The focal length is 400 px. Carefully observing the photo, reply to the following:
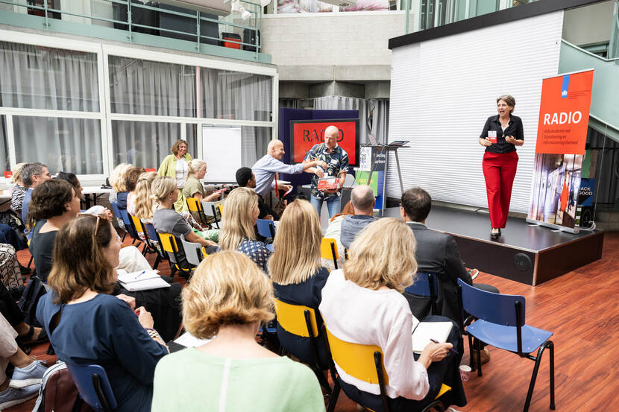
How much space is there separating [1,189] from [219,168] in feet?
11.8

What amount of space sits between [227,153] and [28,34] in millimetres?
3729

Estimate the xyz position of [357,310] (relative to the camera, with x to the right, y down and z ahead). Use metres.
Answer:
(0.18, 0.40, 1.53)

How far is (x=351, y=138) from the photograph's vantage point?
26.6ft

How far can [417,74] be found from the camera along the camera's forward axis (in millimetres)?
7773

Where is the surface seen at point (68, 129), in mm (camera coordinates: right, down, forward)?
(-4188, -1338, 6941)

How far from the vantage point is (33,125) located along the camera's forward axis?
6.66 meters

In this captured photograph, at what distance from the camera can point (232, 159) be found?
328 inches

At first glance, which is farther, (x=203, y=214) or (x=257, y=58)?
(x=257, y=58)

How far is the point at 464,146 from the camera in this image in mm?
7062

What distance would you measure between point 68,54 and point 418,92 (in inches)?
248

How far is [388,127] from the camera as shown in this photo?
9.71m

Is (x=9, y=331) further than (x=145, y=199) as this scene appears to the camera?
No

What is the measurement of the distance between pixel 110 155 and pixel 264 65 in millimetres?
3614

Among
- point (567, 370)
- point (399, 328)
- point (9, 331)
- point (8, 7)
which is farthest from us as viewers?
point (8, 7)

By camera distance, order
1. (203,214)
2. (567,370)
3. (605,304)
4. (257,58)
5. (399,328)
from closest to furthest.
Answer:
(399,328) → (567,370) → (605,304) → (203,214) → (257,58)

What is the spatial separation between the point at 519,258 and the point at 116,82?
7.04 m

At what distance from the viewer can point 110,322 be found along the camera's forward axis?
1.44 metres

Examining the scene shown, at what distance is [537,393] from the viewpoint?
247 cm

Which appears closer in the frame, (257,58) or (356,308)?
(356,308)

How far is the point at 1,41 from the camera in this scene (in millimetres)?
6223

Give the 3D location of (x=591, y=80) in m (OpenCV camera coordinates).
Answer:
(3.35, -1.50, 4.75)

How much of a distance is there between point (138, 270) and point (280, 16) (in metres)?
7.74
